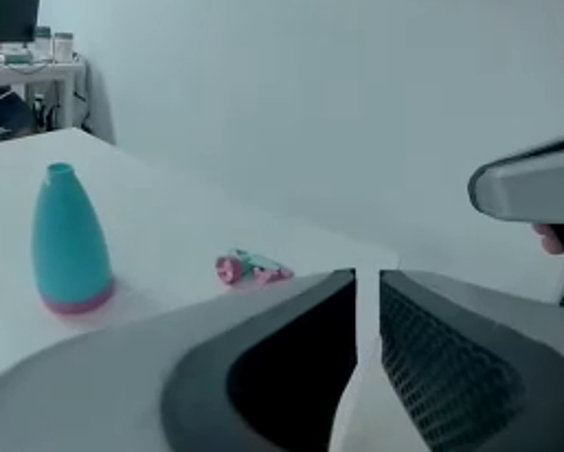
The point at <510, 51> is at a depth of 0.75 meters.
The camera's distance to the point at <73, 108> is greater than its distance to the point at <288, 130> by 0.44 meters.
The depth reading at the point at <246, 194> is 1.46 meters.
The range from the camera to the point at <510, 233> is 1.02 meters.
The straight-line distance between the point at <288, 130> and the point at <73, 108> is 1.27 meters.
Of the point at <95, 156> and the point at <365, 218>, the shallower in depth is the point at <95, 156>.
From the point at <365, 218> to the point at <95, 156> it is 0.92 meters.
